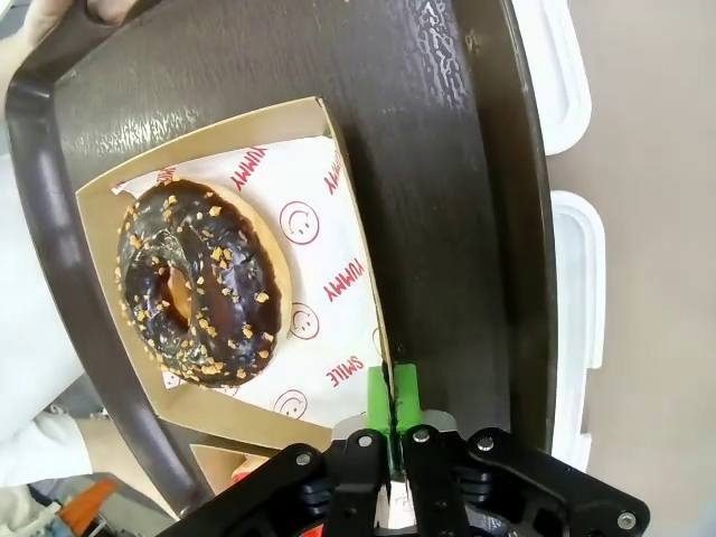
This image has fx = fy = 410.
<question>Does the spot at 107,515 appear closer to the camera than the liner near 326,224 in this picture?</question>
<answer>nope</answer>
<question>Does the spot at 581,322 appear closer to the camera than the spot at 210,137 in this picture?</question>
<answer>nope</answer>
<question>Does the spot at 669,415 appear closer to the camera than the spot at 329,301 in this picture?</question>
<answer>nope</answer>
